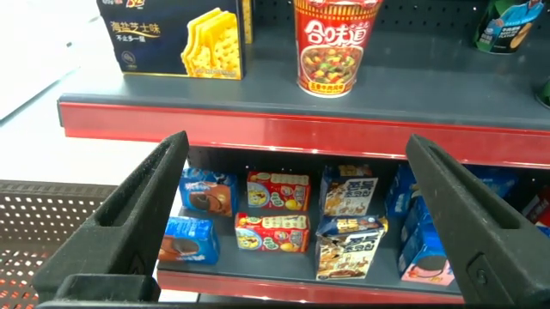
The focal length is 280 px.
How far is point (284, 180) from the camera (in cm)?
65.8
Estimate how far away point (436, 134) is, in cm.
30.7
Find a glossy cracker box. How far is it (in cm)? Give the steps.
Pixel: (178, 38)
Opposite edges: (111, 39), (244, 39)
Size in pixels = 244 - 111 = 133 px
True size ≈ 15.7 cm
Depth = focal length · true size / size in pixels = 280 · 15.7 / 133 = 33.1 cm
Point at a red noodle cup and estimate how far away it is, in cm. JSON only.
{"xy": [335, 21], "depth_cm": 26.3}
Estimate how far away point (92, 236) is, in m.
0.073
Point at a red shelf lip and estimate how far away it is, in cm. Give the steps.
Pixel: (278, 132)
Opposite edges: (303, 152), (305, 116)
Size in pixels = √((305 - 303)² + (152 - 116)²) = 36 px
True size ≈ 3.9 cm
Depth = focal length · true size / size in pixels = 280 · 3.9 / 36 = 30.3 cm
